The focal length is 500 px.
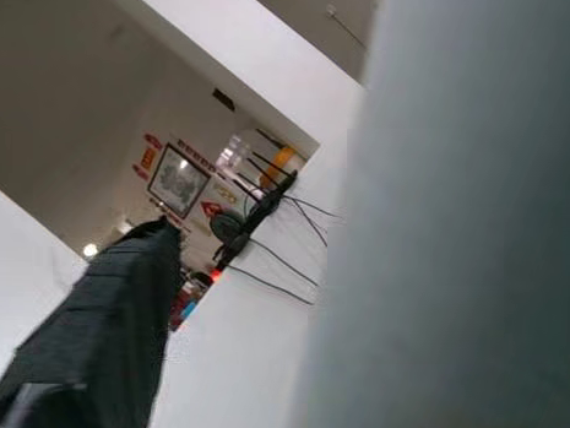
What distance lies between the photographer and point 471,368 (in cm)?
9.7

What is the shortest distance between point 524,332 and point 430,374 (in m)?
0.02

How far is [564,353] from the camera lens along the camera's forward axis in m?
0.09

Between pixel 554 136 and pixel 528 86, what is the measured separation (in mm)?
11

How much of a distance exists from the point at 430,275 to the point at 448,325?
0.01 metres

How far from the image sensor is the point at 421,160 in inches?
4.40

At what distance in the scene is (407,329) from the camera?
0.11 m

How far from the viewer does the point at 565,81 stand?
0.09m

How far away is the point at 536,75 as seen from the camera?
0.09m

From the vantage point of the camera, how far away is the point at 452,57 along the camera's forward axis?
4.21 inches

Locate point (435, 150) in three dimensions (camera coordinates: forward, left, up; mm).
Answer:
(108, -32, 14)

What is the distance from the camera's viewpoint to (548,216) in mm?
89

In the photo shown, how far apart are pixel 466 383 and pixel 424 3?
8.7cm

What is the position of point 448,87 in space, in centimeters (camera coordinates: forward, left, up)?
(10.7, -3.5, 2.7)

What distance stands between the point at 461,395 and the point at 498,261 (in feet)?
0.09

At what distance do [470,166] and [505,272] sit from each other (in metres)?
0.02

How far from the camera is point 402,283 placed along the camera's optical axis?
11.3 cm

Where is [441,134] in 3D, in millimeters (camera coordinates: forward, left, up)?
(106, -33, 17)
